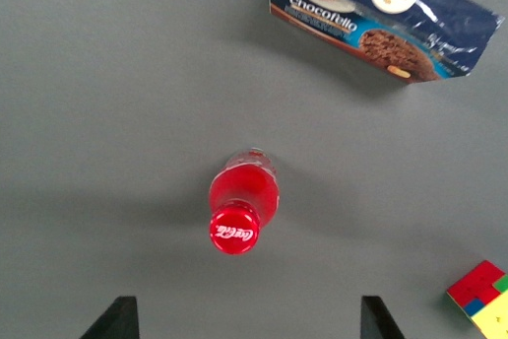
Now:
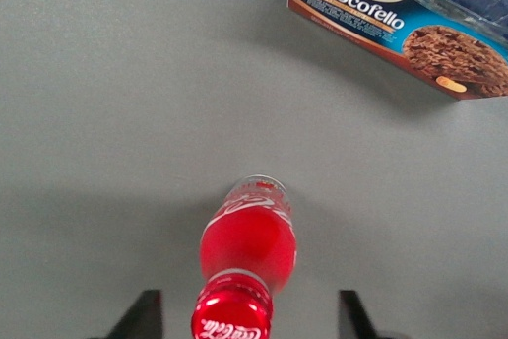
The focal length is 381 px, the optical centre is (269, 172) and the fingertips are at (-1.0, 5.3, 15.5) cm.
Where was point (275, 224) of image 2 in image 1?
[263, 176]
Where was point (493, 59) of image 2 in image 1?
[419, 54]
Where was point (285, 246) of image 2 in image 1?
[270, 191]
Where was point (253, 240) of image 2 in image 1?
[247, 184]
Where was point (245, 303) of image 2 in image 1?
[242, 214]
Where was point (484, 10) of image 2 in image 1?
[404, 21]
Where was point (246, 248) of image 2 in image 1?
[243, 188]
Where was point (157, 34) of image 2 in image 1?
[166, 36]
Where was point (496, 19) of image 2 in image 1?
[412, 27]
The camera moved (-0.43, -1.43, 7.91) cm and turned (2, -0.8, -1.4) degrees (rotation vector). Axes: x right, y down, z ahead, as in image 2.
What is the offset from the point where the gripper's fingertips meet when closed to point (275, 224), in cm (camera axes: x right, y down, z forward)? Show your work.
In image 1: (263, 176)
Lens distortion: small
With the camera's turn undone = (263, 176) rotated by (-2, 0.8, 1.4) degrees = (268, 189)
Parallax in y = 189 - 224 = -35 px
Pixels from centre = 189 - 172 = 17 px
Depth = (focal length × move down - pixels from centre × move ahead) / parallax = (381 × (-1.43) - 17 × 7.91) / (-35) = (-544.83 - 134.47) / (-35) = -679.3 / (-35) = 19.4 cm
Right of the camera = (x - centre x) × depth / focal length = (275 - 269) × 19.4 / 381 = 0.3 cm
Down from the camera = (y - centre y) × depth / focal length = (224 - 172) × 19.4 / 381 = 2.6 cm
Offset = (right, down, depth) - fingertips = (0.3, 2.6, 19.4) - (-1.0, 5.3, 15.5) = (1.3, -2.7, 3.9) cm
Would closing now pinch that exact spot? no
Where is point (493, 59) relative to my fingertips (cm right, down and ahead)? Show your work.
In image 1: (419, 54)
Lens distortion: small
With the camera's turn undone = (419, 54) rotated by (-2, 0.8, 1.4) degrees = (426, 72)
Parallax in x = 426 - 493 = -67 px
Pixels from centre = 426 - 269 = 157 px
Depth = (focal length × move right - pixels from centre × move ahead) / parallax = (381 × (-0.43) - 157 × 7.91) / (-67) = (-163.83 - 1241.87) / (-67) = -1405.7 / (-67) = 21.0 cm
Right of the camera ≈ 12.6 cm
Down from the camera ≈ -6.3 cm
Offset = (right, down, depth) - fingertips = (12.6, -6.3, 21.0) - (-1.0, 5.3, 15.5) = (13.6, -11.6, 5.5) cm
Would closing now pinch that exact spot? no
